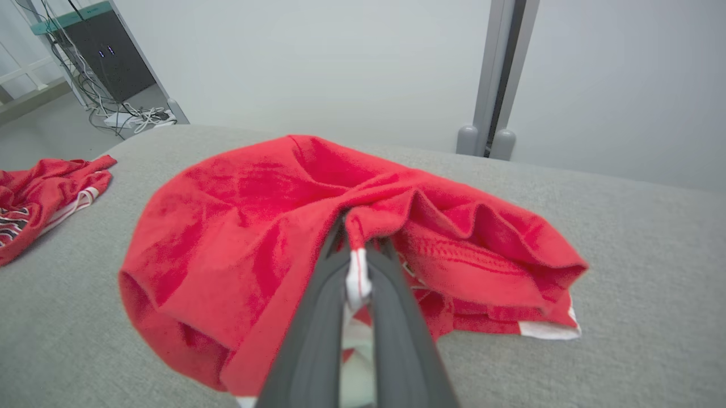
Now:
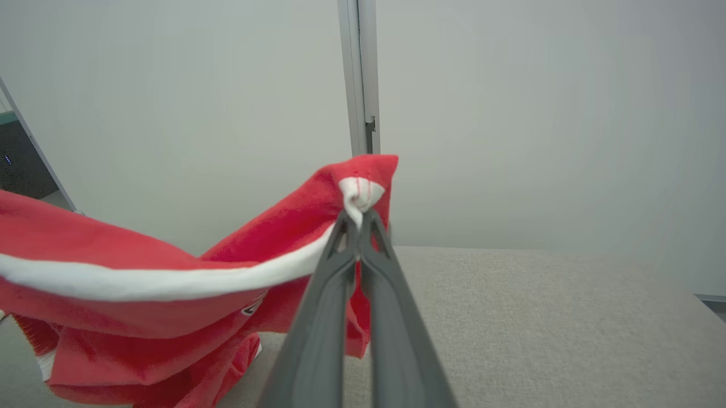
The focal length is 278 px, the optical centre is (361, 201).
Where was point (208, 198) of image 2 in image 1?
[294, 88]
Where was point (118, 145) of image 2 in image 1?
[201, 19]
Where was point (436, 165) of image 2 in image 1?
[616, 57]
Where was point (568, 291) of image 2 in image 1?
out of view
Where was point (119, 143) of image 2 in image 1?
[202, 16]
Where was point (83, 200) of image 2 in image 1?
[174, 86]
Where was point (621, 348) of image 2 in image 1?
out of view
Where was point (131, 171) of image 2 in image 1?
[215, 52]
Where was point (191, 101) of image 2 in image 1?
out of view
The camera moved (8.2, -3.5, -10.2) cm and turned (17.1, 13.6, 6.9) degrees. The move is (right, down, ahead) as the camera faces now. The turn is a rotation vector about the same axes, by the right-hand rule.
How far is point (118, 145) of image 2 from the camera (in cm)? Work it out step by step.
Match in image 1: (201, 19)
Lens distortion: too large to triangulate
Depth by eye ≈ 73.6 cm
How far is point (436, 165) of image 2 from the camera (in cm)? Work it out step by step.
Match in image 1: (616, 57)
Lens distortion: too large to triangulate
Depth by eye ≈ 61.6 cm
